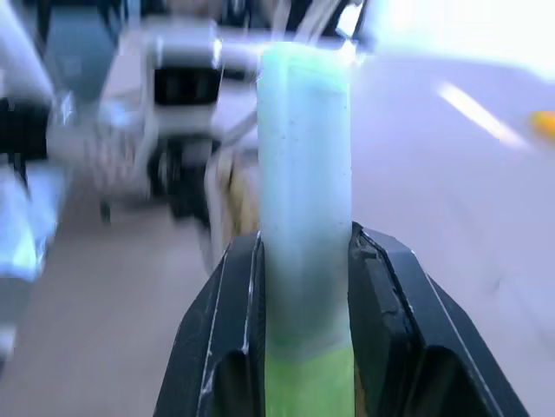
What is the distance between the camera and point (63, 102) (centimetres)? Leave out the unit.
29.9
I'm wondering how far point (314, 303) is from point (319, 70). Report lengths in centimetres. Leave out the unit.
6.0
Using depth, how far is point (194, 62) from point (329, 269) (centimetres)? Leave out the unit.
17.5
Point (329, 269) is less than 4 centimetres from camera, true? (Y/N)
N.
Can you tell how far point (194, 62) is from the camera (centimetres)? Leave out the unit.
21.3
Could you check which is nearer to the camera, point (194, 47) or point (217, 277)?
point (217, 277)
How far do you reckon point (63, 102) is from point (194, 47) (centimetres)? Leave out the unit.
16.5
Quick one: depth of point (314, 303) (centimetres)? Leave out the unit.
8.9
